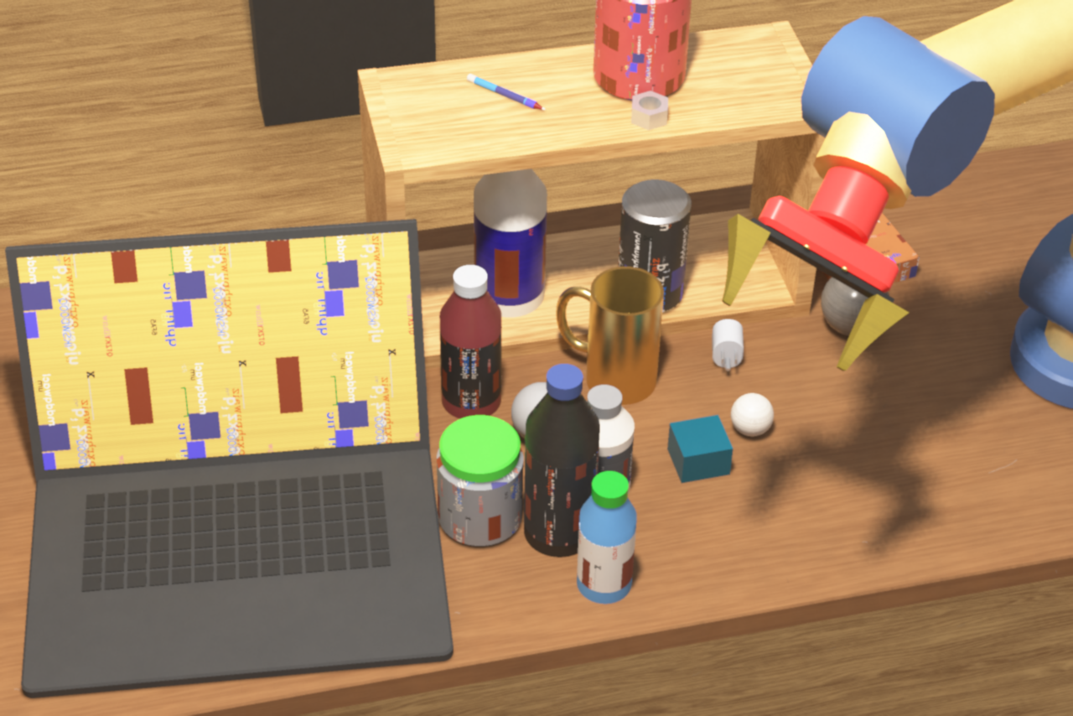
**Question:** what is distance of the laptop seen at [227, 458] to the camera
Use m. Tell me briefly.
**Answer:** Depth: 1.80 m.

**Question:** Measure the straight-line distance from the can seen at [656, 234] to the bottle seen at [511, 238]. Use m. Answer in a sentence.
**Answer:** I get 0.14 m.

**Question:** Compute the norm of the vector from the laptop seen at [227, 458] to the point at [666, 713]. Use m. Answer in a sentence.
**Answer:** It's about 1.05 m.

